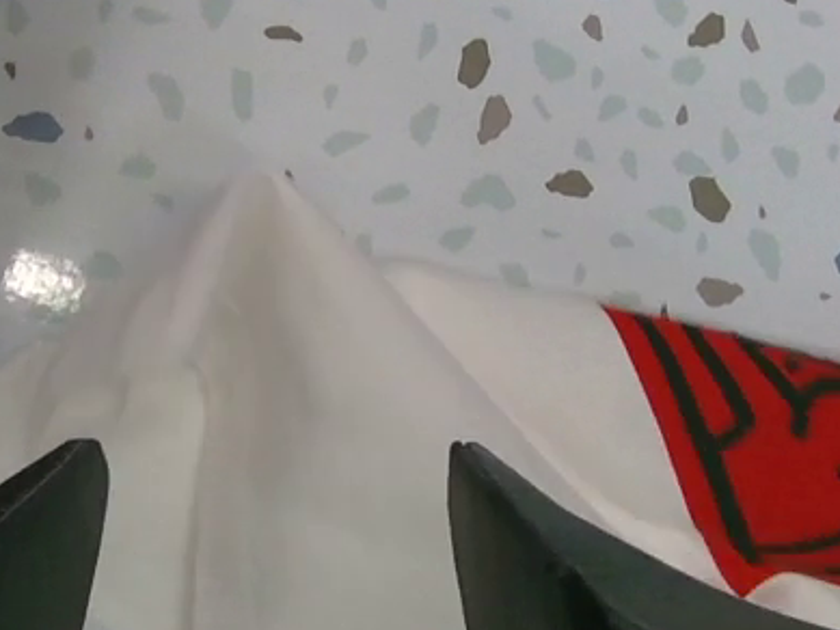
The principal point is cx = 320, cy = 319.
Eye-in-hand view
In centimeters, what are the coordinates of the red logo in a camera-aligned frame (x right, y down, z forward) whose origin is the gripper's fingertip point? (20.1, 3.3, 17.3)
